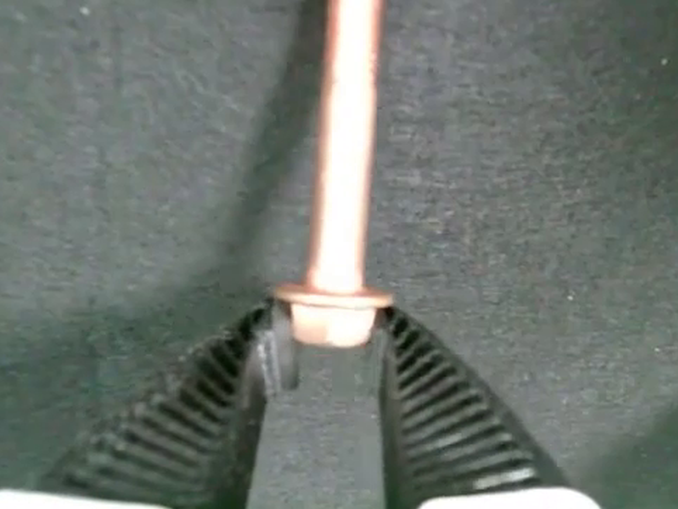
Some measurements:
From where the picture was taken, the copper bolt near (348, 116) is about 11.5 cm away.
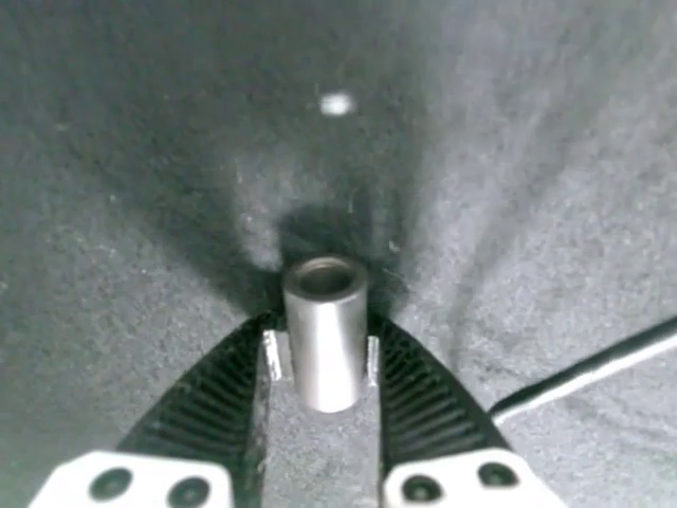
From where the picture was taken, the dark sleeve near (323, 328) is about 11.1 cm away.
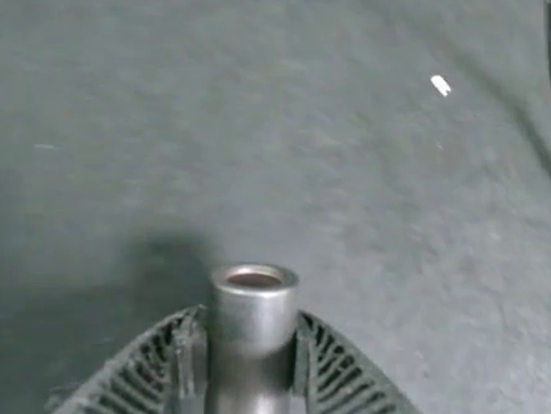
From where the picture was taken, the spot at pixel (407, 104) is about 16.6 cm away.
